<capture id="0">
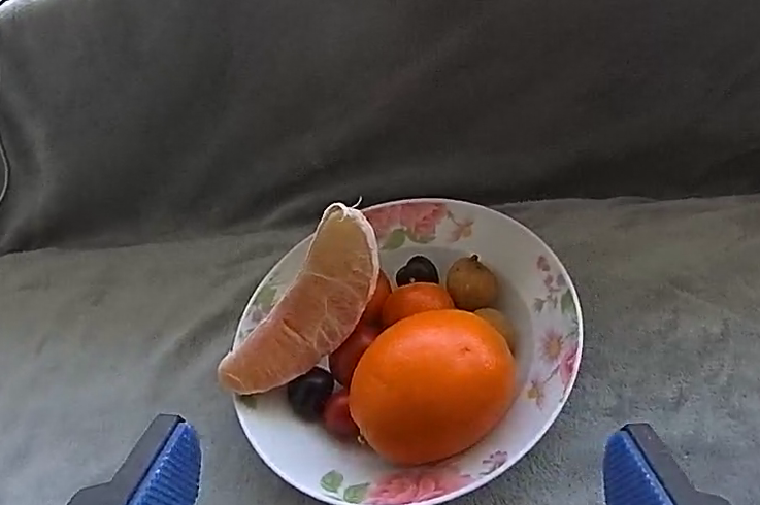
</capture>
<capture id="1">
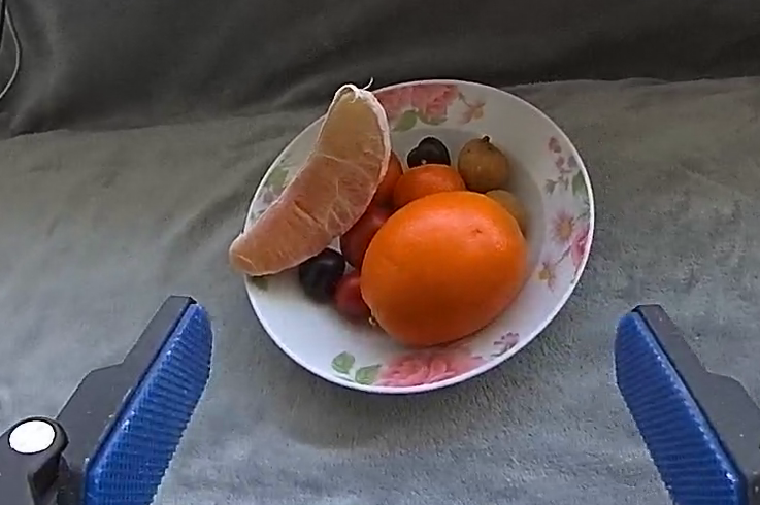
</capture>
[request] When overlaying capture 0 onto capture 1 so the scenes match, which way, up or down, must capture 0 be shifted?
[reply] up
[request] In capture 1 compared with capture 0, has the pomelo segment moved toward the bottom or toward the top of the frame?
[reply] toward the top
